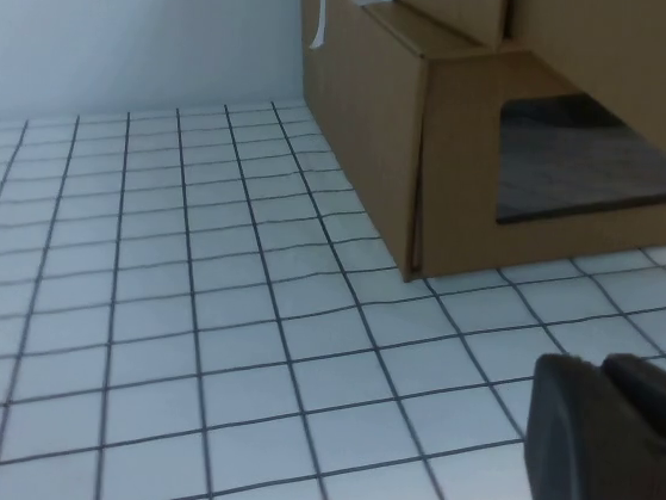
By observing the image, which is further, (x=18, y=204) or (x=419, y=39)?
(x=18, y=204)

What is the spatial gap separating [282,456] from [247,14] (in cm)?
40.9

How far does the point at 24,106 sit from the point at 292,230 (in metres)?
0.290

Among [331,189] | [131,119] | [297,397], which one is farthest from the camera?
[131,119]

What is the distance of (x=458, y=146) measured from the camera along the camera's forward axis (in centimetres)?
34.0

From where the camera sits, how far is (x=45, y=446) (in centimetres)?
27.7

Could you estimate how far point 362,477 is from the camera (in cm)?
26.5

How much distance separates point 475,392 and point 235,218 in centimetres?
19.3

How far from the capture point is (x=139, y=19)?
56.4 cm

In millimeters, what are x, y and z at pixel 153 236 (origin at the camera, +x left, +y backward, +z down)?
(105, -417, -8)

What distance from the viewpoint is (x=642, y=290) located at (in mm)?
375

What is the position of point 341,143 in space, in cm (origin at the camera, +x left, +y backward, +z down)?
(-0.6, -48.9, -7.2)

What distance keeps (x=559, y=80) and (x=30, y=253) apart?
290 millimetres

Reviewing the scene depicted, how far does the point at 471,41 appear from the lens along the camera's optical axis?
32.2 centimetres

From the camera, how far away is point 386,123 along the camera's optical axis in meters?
0.373

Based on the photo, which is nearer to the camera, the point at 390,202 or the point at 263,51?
the point at 390,202

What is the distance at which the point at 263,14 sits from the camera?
0.583m

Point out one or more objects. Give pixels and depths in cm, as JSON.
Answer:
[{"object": "pale wall", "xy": [116, 32], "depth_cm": 56.5}]
